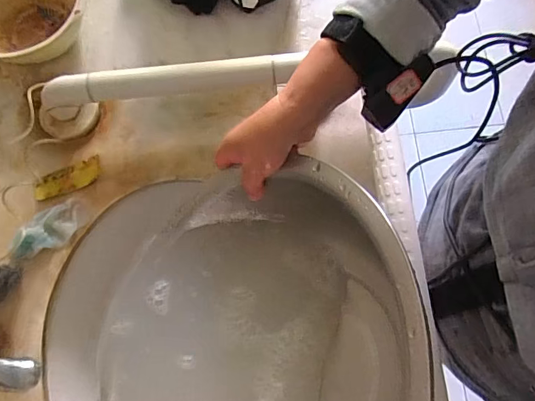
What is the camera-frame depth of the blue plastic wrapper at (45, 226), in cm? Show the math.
Edges: (10, 250), (80, 221)
Physical span across the line of sight ≈ 9.2 cm
Span in pixels = √((80 − 10)² + (250 − 221)²) = 76 px
Focal length ≈ 430 px
Depth = focal length × physical span / span in pixels = 430 × 9.2 / 76 = 52.1 cm
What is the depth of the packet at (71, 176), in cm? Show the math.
Edges: (34, 194), (100, 167)
Physical span across the line of sight ≈ 9.1 cm
Span in pixels = √((100 − 34)² + (194 − 167)²) = 71 px
Depth = focal length × physical span / span in pixels = 430 × 9.1 / 71 = 55.1 cm
